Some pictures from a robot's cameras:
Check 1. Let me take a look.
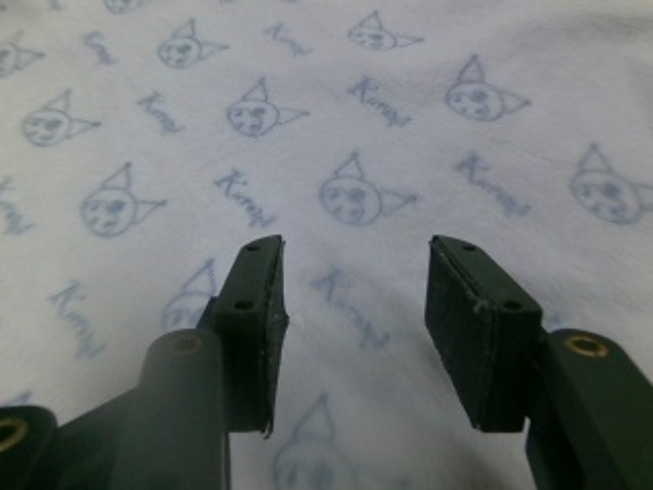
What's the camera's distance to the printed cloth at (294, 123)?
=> Roughly 20.1 centimetres.
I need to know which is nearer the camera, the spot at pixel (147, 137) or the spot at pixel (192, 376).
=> The spot at pixel (192, 376).
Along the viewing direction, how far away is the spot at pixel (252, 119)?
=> Roughly 20.5 centimetres.
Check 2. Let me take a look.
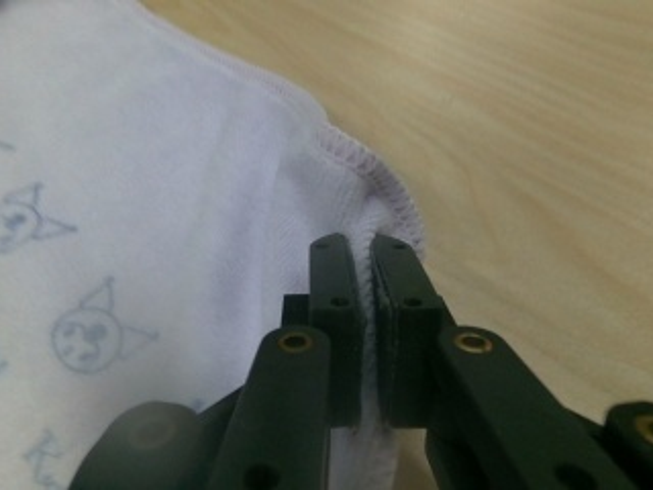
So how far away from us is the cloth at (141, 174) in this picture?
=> Roughly 17.1 centimetres.
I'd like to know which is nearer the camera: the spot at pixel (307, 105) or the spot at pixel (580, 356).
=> The spot at pixel (580, 356).
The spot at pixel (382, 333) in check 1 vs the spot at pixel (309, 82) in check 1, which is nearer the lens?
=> The spot at pixel (382, 333) in check 1.
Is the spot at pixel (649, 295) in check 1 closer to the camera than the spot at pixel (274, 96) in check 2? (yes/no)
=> Yes.
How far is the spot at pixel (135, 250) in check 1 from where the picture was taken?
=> Roughly 17.5 centimetres.
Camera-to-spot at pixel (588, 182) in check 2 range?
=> Roughly 14.3 centimetres.
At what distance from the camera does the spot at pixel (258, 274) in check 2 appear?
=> Roughly 12.8 centimetres.
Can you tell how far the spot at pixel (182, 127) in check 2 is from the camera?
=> Roughly 18.0 centimetres.
